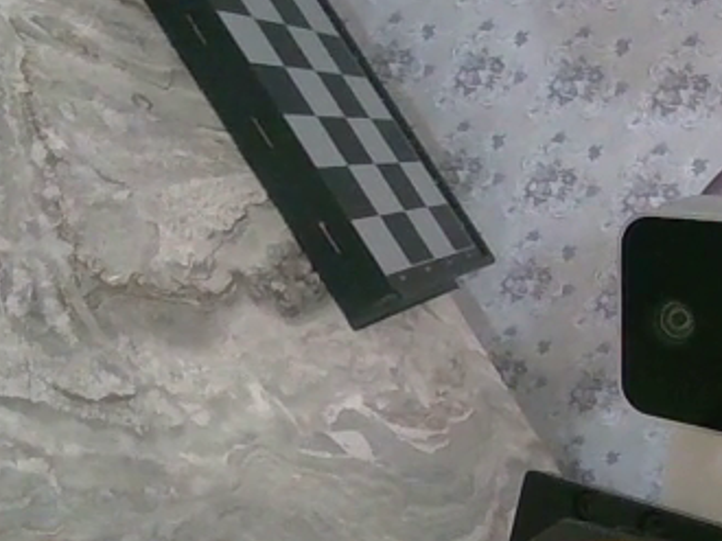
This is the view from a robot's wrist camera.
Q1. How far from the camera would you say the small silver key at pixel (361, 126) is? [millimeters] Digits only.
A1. Not found

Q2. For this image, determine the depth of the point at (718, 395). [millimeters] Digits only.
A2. 152

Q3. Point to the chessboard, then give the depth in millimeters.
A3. (289, 101), 577 mm

